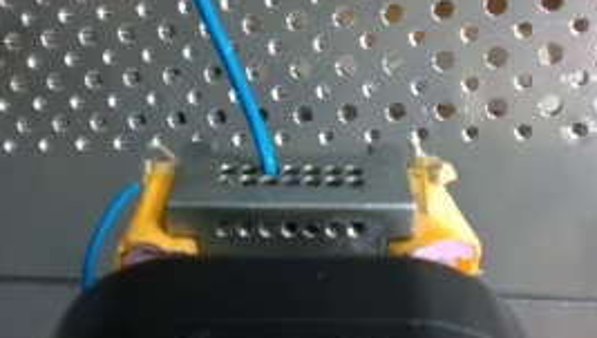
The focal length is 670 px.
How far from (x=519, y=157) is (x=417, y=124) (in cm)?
4.6

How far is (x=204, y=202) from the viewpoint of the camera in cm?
11.8

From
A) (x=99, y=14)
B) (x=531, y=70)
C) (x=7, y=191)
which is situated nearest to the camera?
(x=531, y=70)

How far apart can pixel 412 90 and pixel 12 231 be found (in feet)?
0.744

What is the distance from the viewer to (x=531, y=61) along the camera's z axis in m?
0.280

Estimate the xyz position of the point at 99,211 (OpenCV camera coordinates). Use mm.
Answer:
(-103, 22, 349)

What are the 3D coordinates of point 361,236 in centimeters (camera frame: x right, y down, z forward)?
(1.1, 1.2, 12.0)

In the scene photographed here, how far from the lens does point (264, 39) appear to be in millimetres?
310

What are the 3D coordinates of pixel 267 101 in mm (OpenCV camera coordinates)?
(-15, -32, 315)

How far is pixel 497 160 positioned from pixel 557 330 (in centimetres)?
8.0

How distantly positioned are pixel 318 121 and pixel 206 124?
0.056 m

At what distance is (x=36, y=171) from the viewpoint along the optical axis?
353 mm

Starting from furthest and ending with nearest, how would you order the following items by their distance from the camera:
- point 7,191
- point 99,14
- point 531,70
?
point 7,191
point 99,14
point 531,70

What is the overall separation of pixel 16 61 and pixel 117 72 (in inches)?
2.23

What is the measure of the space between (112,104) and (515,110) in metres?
0.192

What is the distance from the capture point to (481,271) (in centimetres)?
30.4

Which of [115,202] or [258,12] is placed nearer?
[258,12]

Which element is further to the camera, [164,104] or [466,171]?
[164,104]

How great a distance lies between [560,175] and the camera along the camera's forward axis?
28.7 centimetres

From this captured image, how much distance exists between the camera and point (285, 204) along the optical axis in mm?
117

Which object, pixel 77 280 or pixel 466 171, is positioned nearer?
pixel 466 171

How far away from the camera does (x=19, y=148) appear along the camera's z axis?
35.4cm

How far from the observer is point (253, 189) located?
0.121 metres
